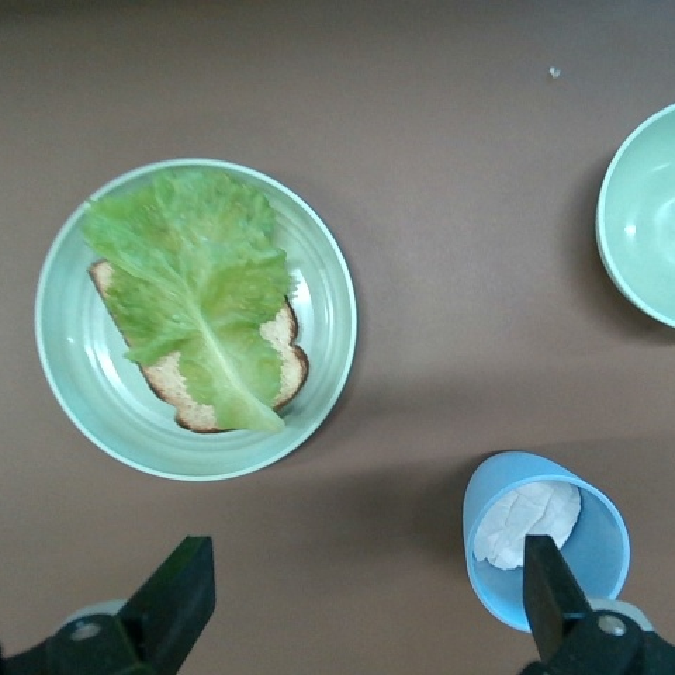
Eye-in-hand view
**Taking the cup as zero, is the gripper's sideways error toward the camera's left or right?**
left

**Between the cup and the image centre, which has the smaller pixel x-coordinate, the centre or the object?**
the centre

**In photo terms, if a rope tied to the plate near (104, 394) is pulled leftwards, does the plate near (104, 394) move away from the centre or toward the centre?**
away from the centre

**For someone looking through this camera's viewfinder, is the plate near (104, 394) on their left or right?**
left

